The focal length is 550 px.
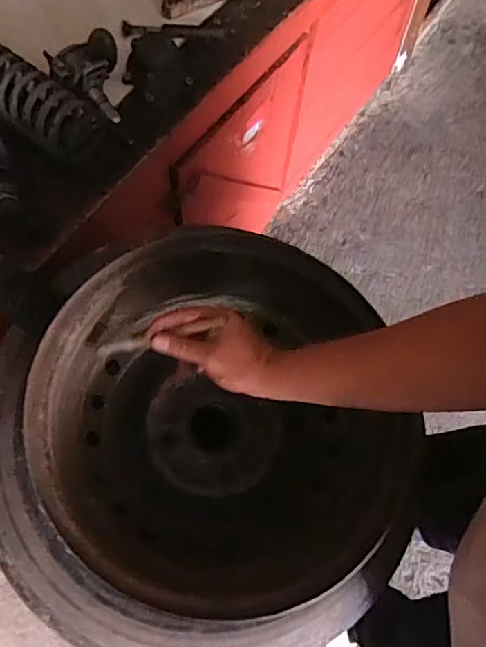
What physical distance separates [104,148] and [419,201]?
1119 mm

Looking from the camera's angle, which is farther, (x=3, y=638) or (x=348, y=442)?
(x=3, y=638)

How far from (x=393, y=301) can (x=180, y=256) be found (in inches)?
43.57

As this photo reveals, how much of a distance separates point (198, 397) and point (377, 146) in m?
1.34

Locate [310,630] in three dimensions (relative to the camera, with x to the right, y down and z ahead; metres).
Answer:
(0.077, 0.353, 0.623)

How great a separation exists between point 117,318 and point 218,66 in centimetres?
52.9

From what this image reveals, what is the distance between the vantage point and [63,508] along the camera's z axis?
1.630ft

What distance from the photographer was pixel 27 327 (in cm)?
68.0

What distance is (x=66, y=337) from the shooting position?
555 millimetres

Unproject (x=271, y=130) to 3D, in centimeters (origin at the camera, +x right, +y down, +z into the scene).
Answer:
(6.0, -41.8, 122.3)

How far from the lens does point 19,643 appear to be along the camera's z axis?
1175 mm

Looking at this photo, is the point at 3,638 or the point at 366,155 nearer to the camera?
the point at 3,638

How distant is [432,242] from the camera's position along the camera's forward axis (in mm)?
1622

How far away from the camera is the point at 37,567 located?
1.968 feet

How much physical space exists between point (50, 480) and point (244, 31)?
81.7 centimetres

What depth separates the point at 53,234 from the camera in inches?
29.84

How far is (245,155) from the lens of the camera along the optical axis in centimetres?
114.2

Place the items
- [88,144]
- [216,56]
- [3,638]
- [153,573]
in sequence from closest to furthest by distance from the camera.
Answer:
[153,573], [88,144], [216,56], [3,638]

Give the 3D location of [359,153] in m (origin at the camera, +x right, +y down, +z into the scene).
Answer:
(0.356, -0.518, 1.729)

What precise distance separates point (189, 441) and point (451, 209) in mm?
1330

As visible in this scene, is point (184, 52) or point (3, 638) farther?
point (3, 638)

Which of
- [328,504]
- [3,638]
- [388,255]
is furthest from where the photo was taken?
[388,255]

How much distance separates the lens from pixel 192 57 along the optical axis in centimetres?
90.0
